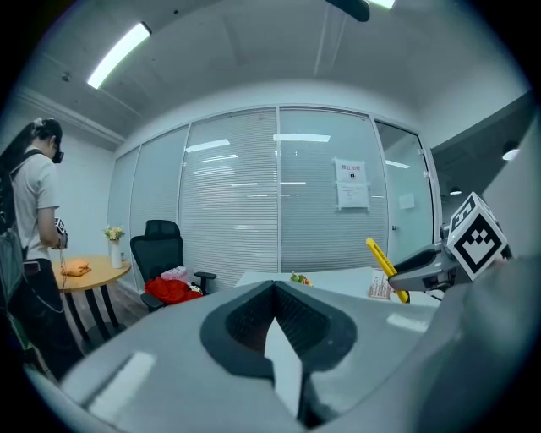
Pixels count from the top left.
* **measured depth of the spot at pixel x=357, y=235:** 102 centimeters
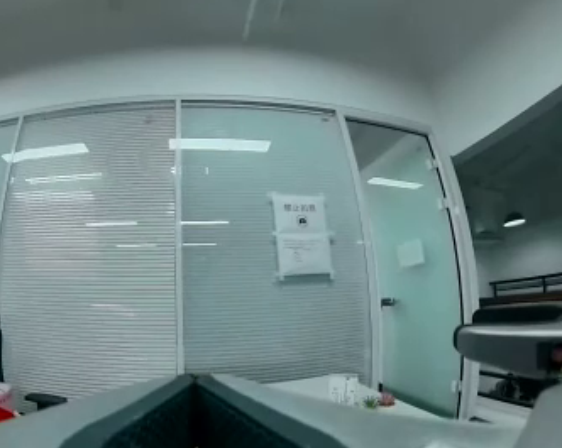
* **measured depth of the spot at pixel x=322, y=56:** 195 centimeters
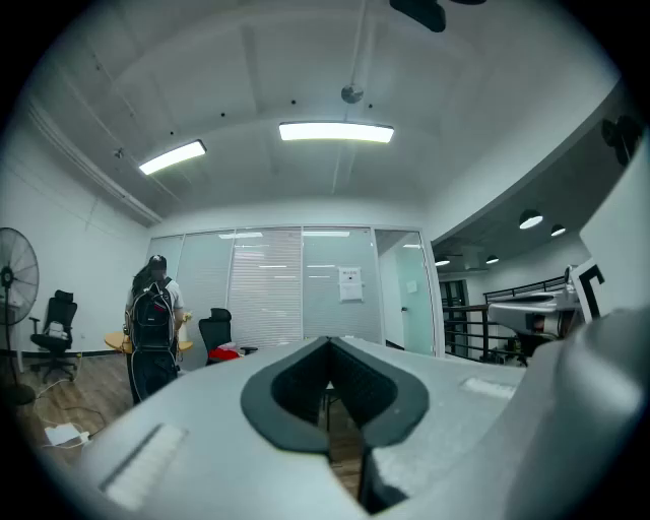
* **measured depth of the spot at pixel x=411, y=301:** 262 centimeters
